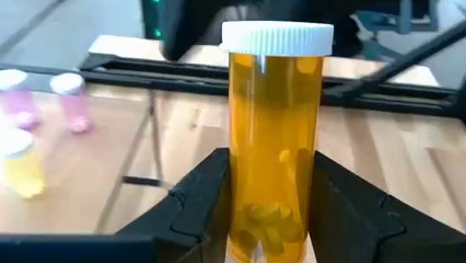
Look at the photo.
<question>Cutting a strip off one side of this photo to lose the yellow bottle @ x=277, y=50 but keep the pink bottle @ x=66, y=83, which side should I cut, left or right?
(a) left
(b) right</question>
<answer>(b) right</answer>
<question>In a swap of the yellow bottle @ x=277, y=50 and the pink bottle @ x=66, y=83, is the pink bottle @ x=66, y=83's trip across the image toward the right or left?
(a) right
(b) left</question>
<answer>(a) right</answer>
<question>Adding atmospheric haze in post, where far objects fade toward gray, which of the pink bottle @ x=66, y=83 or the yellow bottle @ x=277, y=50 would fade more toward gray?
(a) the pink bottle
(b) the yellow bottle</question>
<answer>(a) the pink bottle</answer>
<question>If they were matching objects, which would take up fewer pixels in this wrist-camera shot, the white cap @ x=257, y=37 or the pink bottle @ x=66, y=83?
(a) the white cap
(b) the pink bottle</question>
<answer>(b) the pink bottle</answer>
